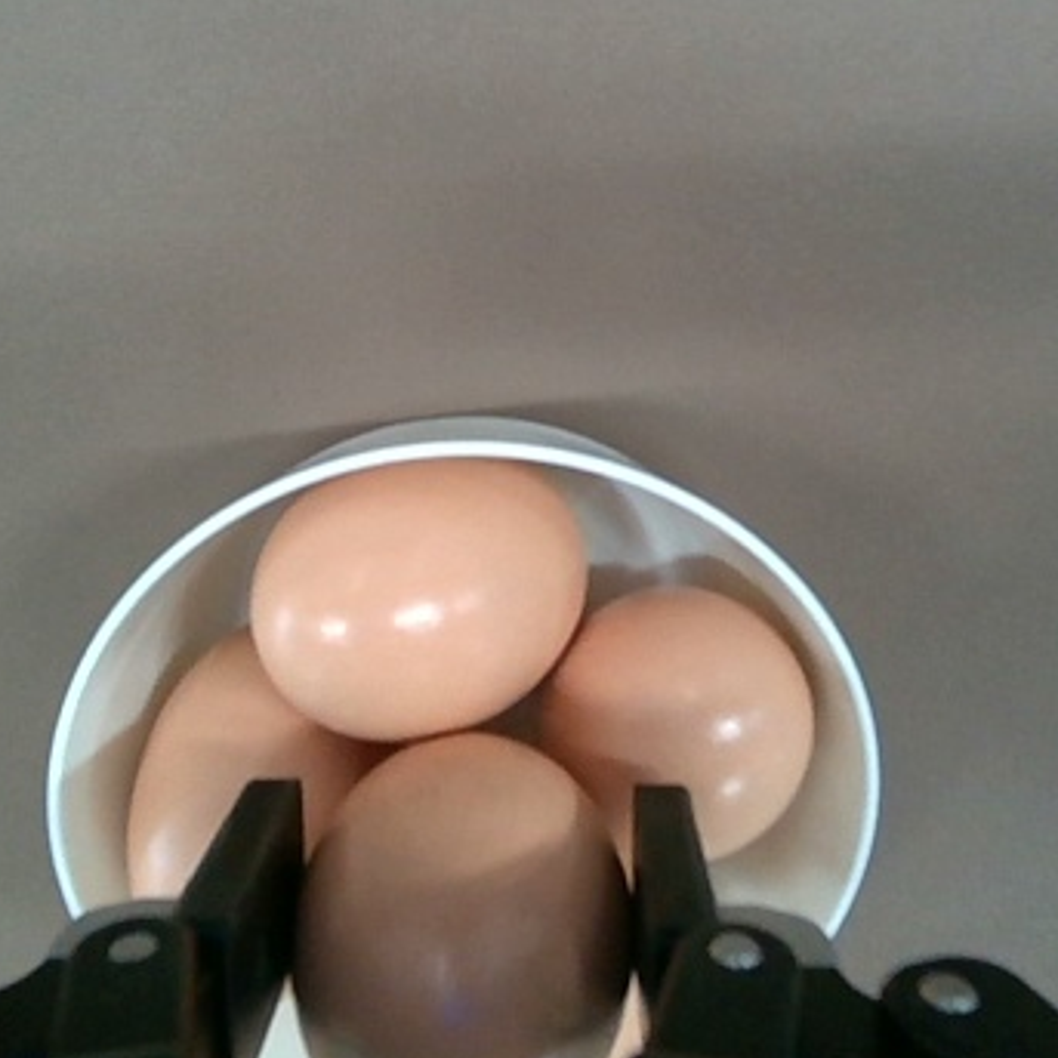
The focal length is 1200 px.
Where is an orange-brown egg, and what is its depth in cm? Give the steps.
Position in the image: (414, 596)
Edges: (256, 630), (583, 565)
Apparent size = √((583 - 256)² + (630 - 565)²) = 333 px
Physical size ≈ 4.5 cm
Depth = focal length × physical size / apparent size = 1200 × 4.5 / 333 = 16.2 cm
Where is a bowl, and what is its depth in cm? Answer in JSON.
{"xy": [655, 532], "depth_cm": 18.9}
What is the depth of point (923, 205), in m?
0.190
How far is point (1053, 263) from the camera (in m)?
0.195
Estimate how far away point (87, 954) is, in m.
0.115
